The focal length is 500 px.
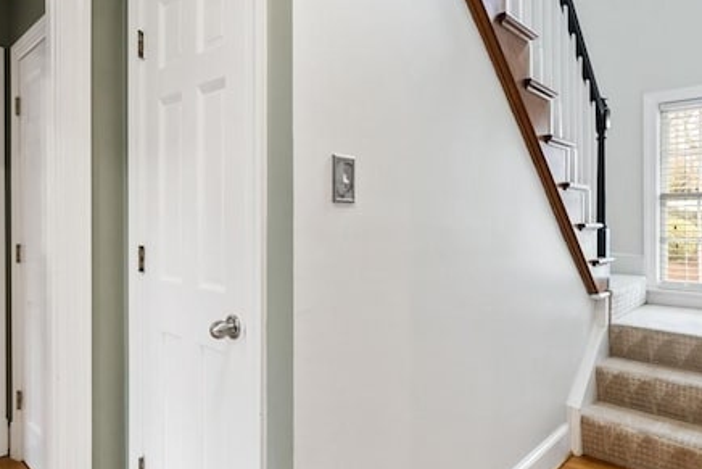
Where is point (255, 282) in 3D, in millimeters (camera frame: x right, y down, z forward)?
(-226, 115, 1206)

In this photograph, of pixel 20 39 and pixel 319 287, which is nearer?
pixel 319 287

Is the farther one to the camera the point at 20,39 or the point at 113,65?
the point at 20,39

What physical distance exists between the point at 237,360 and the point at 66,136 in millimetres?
987

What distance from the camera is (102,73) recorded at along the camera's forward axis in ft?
5.73

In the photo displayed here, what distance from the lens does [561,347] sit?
7.85 ft

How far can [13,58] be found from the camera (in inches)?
97.2

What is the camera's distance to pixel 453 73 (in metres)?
1.64

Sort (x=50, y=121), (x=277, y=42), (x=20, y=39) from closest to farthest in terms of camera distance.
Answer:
(x=277, y=42)
(x=50, y=121)
(x=20, y=39)

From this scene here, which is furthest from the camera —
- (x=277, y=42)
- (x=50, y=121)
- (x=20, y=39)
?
(x=20, y=39)

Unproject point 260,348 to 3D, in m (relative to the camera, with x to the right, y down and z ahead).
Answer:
(-0.21, 0.27, 1.21)

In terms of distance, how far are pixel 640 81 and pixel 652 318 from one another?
6.39ft

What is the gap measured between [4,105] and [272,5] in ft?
6.55

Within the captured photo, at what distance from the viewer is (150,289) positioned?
1.68m

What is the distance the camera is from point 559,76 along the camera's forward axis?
7.82 ft

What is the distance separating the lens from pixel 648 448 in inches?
89.4

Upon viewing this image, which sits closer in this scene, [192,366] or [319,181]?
[319,181]

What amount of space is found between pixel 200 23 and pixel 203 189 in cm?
47

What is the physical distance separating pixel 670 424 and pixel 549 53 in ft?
6.13

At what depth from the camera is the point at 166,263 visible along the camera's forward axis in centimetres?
160

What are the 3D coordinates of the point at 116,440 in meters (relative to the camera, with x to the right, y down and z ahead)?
(-0.83, 0.73, 1.83)

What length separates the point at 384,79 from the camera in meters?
1.39

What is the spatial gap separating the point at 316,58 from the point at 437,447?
1230 mm
